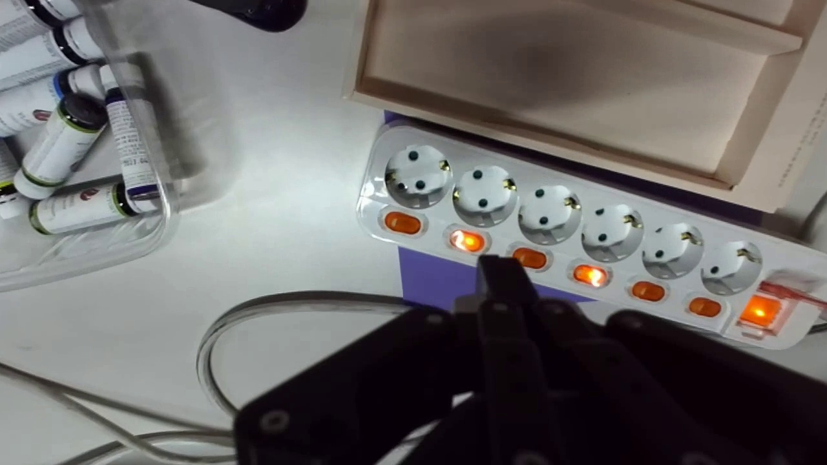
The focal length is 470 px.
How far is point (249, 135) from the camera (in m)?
0.31
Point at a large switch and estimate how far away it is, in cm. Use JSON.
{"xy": [760, 311], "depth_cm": 31.9}
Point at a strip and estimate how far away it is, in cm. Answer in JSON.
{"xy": [453, 219], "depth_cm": 29.5}
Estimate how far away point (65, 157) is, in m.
0.28
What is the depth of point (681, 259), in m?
0.31
